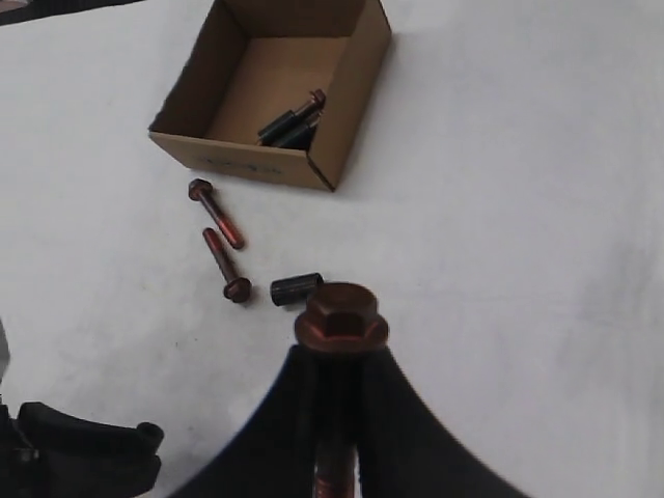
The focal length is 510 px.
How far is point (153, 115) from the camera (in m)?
0.491
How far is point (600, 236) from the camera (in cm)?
30.1
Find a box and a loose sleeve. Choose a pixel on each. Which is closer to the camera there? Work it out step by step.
Box: at (244, 163), depth ≈ 38.2 cm
Loose sleeve: at (296, 288), depth ≈ 34.2 cm
Depths: 34.2 < 38.2
Answer: loose sleeve
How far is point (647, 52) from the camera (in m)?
0.336
